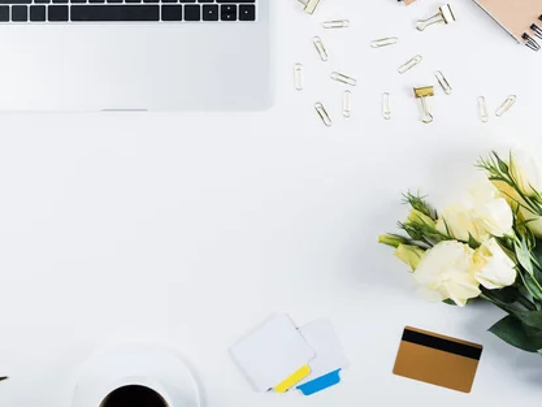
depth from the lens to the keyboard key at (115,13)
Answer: The camera sees the keyboard key at (115,13) at a depth of 1075 mm.
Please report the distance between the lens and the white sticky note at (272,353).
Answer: The white sticky note at (272,353) lies at roughly 1113 mm from the camera.
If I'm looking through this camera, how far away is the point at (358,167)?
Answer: From the viewpoint of this photo, the point at (358,167) is 1109 mm away.
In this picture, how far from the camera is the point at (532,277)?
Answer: By my estimate, the point at (532,277) is 1027 mm from the camera.
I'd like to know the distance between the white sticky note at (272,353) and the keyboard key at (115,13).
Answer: From the white sticky note at (272,353) to the keyboard key at (115,13) it is 398 mm.
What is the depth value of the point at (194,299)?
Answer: Seen from the camera, the point at (194,299) lies at a depth of 1121 mm.
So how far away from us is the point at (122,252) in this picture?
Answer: From the viewpoint of this photo, the point at (122,252) is 1118 mm away.
